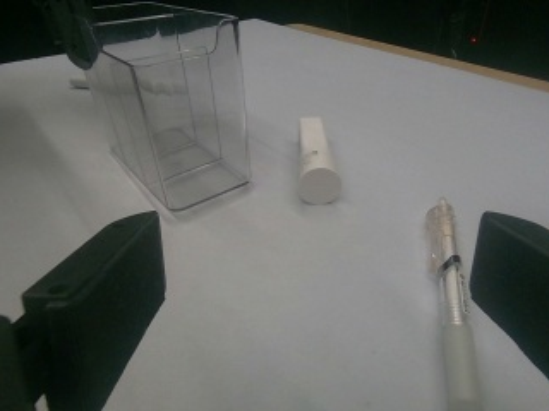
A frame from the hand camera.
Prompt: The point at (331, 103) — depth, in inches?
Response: 14.5 in

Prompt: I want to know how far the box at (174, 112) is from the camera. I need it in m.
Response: 0.190 m

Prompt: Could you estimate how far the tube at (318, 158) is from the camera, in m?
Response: 0.232 m

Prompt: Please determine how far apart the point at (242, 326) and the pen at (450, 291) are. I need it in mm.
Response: 94 mm

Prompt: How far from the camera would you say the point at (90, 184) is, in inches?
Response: 10.4 in

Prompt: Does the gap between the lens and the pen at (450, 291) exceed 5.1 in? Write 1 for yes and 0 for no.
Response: 1

